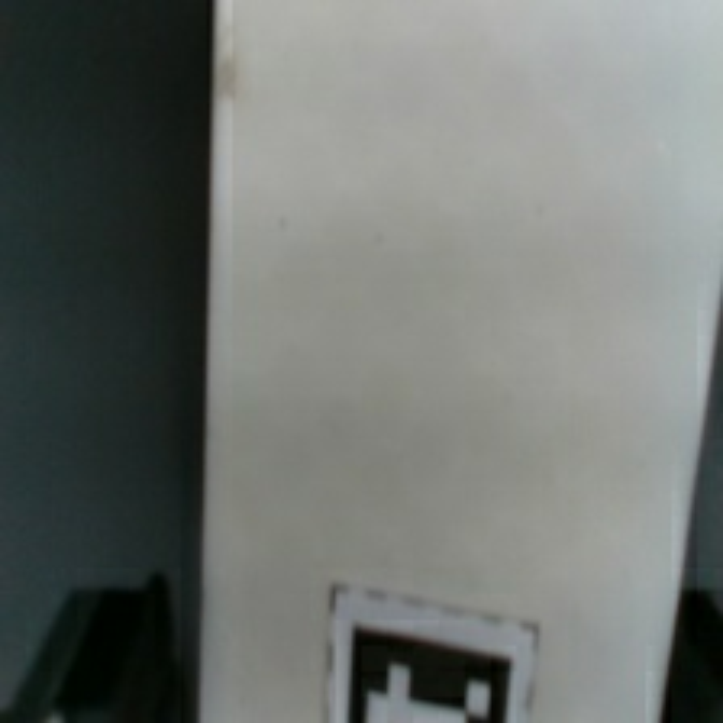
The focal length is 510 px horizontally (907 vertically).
> Checking: how far is the spot at x=85, y=85 from the spot at x=156, y=37, in centimeters?
1.4 cm.
> Tell me: the spot at x=156, y=37 or the spot at x=566, y=392, which is nearer the camera?
The spot at x=566, y=392.
> From the camera's point of view, which is nearer: the spot at x=85, y=85 or the spot at x=240, y=398?
The spot at x=240, y=398.
> The spot at x=356, y=466 to the spot at x=488, y=479, how far, in centimeters?
1.6 cm.
> Depth of the spot at x=488, y=479 from the viewer, in centimeters?
6.0 cm.
> Between the spot at x=356, y=466 and the spot at x=56, y=388, which is at greater depth?
The spot at x=56, y=388.
